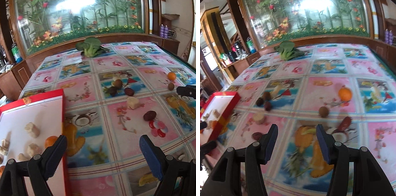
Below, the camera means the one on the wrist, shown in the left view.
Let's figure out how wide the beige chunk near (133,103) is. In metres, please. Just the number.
0.028
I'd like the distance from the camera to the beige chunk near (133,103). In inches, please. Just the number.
8.4
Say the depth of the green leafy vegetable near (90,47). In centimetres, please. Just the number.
41.7
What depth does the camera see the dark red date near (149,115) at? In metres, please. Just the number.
0.190
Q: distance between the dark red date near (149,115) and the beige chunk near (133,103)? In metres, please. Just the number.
0.045
